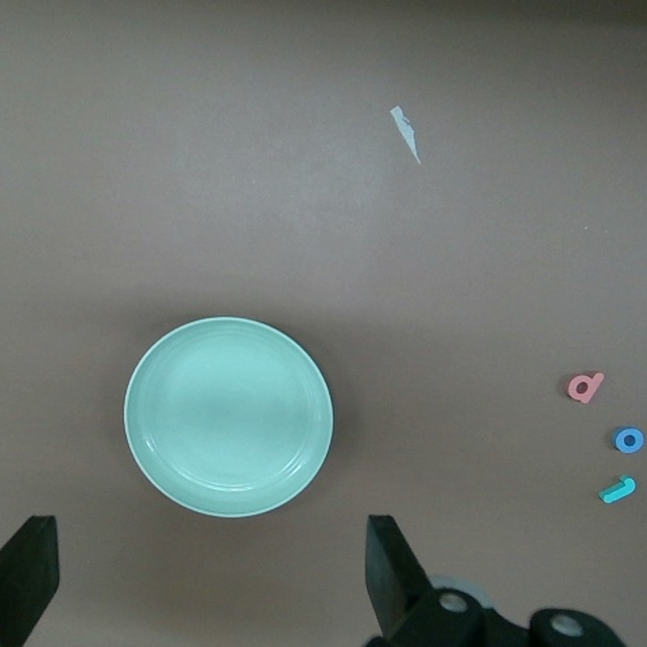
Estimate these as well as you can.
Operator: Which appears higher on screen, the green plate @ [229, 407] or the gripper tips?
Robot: the green plate @ [229, 407]
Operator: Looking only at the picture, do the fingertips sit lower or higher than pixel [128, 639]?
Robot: higher
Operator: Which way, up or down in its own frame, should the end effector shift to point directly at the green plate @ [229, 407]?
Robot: down
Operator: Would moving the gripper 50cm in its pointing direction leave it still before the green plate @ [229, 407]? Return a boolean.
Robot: false
